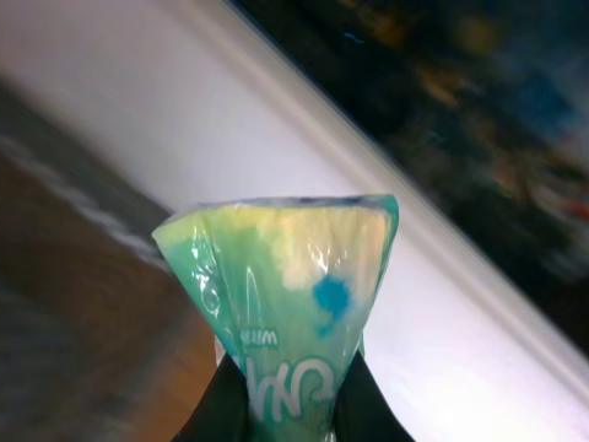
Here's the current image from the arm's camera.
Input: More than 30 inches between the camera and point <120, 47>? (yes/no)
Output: no
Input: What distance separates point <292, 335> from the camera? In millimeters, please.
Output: about 73 millimeters
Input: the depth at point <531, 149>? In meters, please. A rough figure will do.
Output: about 0.72 meters
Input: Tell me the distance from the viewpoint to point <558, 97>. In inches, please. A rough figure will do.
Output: about 27 inches
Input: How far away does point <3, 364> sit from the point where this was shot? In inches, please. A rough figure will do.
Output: about 17 inches
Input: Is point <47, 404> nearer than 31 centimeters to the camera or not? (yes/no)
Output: no
